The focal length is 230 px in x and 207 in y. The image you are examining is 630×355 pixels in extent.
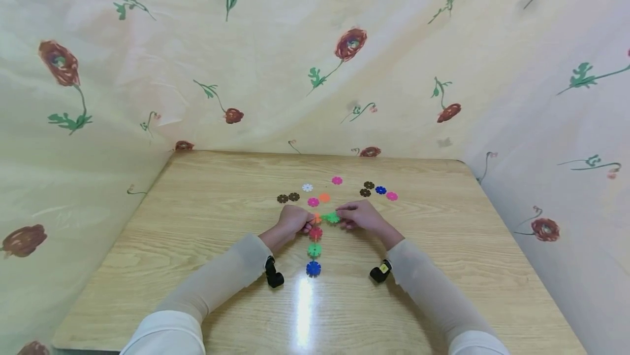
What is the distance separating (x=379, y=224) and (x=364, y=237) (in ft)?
0.300

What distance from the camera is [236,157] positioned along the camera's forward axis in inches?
31.26

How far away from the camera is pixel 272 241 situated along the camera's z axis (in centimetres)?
49.2

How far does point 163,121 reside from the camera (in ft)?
2.121

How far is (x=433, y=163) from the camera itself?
780 millimetres

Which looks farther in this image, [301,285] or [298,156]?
[298,156]

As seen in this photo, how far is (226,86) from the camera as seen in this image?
0.595 meters

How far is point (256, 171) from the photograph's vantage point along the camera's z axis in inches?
29.20

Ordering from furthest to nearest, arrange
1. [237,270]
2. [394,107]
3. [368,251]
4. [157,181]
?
[157,181] > [394,107] > [368,251] > [237,270]

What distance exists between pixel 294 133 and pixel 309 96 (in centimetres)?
15.0

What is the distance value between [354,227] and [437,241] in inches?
8.10

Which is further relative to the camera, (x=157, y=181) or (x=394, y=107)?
(x=157, y=181)

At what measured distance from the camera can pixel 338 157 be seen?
800mm

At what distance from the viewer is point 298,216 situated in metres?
0.549

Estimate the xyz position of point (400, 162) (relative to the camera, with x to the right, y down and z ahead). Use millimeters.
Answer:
(311, -57, 780)

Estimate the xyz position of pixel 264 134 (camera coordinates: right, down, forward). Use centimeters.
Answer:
(-13.5, -15.0, 73.5)

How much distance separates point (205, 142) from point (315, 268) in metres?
0.564

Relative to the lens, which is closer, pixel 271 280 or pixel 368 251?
pixel 271 280

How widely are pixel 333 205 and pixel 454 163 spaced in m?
0.457

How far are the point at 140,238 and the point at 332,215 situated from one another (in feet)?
1.566

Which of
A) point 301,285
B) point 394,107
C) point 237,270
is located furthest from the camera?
point 394,107

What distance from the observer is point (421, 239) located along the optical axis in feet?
1.898

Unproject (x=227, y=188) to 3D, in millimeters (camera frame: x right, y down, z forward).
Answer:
(-236, 38, 695)
